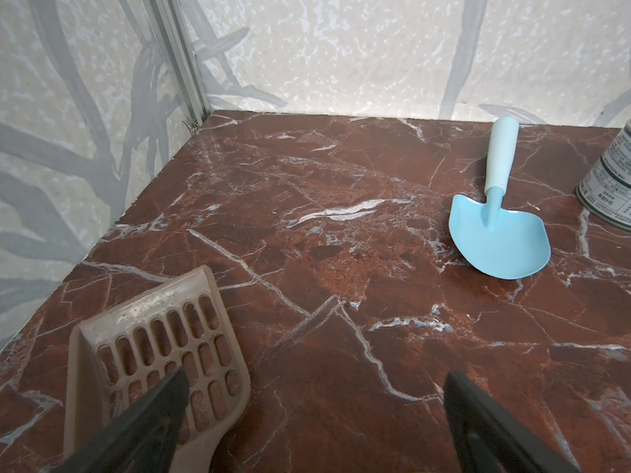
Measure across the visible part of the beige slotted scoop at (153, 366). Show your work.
Real size ≈ 10.6 cm
Edge pixels: (68, 361), (248, 373)
Size in pixels = sqrt((248 - 68)^2 + (373 - 361)^2) = 180 px
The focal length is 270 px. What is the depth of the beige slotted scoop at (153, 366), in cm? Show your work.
Depth = focal length * real size / size in pixels = 270 * 10.6 / 180 = 15.9 cm
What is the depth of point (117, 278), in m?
0.217
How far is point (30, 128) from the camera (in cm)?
24.0
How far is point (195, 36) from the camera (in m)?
0.385
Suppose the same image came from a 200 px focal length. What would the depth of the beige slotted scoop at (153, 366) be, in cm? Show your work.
Depth = focal length * real size / size in pixels = 200 * 10.6 / 180 = 11.8 cm
